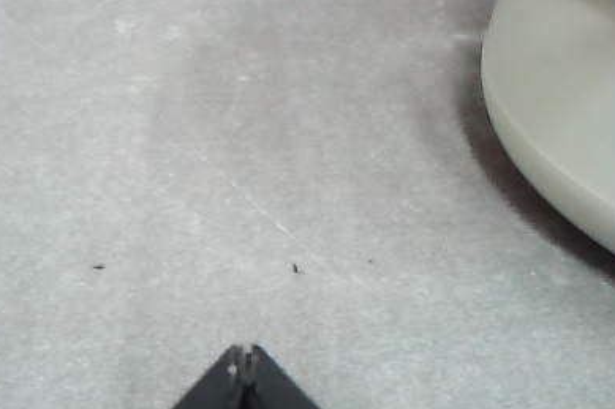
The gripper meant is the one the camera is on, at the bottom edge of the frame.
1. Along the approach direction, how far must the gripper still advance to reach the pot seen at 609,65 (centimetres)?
~11.7 centimetres.
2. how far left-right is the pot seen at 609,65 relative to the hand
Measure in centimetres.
Right: 10.9 centimetres.
